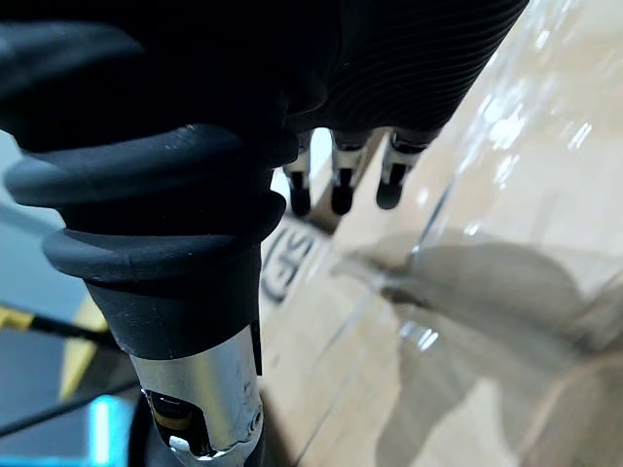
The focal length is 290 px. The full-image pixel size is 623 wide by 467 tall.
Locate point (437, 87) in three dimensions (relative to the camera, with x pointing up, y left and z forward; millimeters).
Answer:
(42, -36, 79)

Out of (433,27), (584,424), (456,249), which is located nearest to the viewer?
(433,27)

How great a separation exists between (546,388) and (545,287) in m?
0.056

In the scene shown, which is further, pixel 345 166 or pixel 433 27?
pixel 345 166

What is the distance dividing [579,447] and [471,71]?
178 millimetres

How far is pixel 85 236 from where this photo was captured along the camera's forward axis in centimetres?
5.8

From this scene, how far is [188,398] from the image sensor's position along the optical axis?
77 millimetres

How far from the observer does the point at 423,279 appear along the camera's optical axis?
9.07 inches

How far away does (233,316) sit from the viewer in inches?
2.87

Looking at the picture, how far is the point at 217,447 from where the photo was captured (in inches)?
3.54

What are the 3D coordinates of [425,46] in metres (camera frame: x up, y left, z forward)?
(0.044, -0.027, 0.065)

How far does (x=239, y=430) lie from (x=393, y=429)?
0.502 feet

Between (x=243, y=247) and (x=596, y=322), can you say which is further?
(x=596, y=322)

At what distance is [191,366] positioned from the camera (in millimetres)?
73

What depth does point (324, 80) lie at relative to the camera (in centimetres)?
6.2

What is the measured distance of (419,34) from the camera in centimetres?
6.2

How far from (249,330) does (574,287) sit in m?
0.184

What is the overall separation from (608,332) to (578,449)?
2.31 inches

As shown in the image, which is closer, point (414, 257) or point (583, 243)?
point (583, 243)

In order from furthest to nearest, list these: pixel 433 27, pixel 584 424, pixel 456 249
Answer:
1. pixel 456 249
2. pixel 584 424
3. pixel 433 27

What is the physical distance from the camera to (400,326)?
0.751 feet

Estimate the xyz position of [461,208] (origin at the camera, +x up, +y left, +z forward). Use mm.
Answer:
(29, -124, 230)
